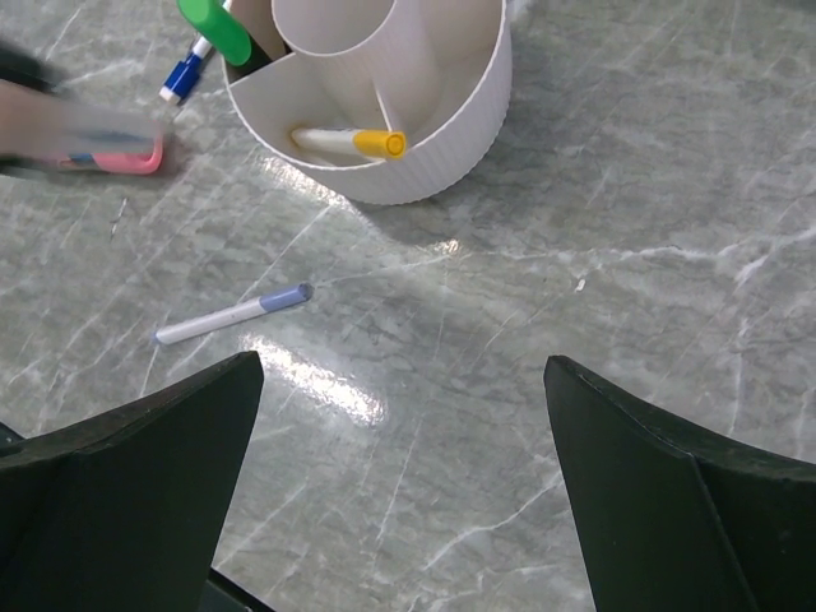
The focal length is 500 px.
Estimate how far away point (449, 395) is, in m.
0.316
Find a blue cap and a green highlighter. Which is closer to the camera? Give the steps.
Blue cap: at (182, 79), depth: about 37.1 cm
Green highlighter: at (213, 22), depth: about 22.3 cm
Depths: 22.3 < 37.1
Closer to the camera: green highlighter
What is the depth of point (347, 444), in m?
0.330
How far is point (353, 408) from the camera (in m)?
0.330
